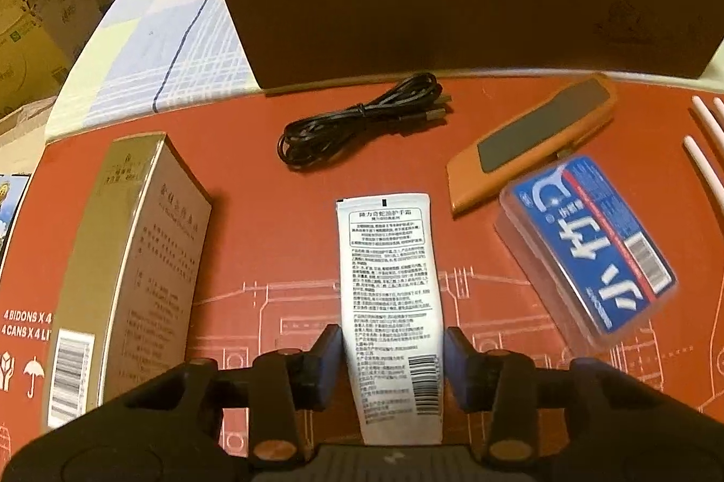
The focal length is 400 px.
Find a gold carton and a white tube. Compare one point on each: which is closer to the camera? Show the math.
Gold carton: at (129, 256), depth ~ 12.9 cm
White tube: at (387, 294), depth ~ 15.8 cm
Depths: 12.9 < 15.8
Answer: gold carton
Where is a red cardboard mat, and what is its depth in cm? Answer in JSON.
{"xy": [253, 230], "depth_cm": 19.7}
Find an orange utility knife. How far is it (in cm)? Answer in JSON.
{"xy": [533, 144], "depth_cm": 19.5}
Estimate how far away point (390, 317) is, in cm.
15.3
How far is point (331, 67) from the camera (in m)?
0.226
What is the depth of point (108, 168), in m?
0.146
